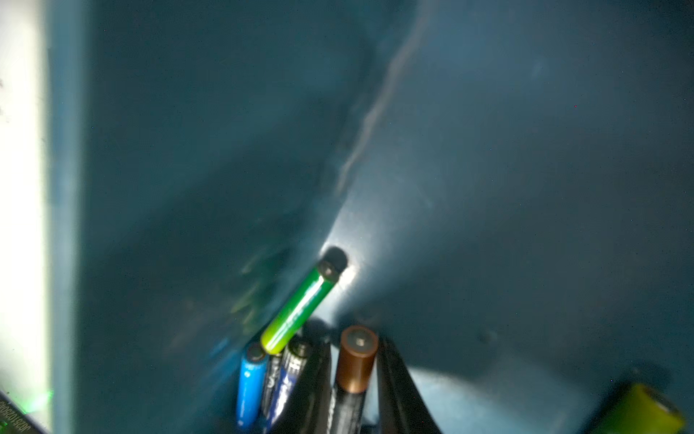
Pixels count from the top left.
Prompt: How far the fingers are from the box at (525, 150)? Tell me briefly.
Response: Around 0.087 metres to the box at (525, 150).

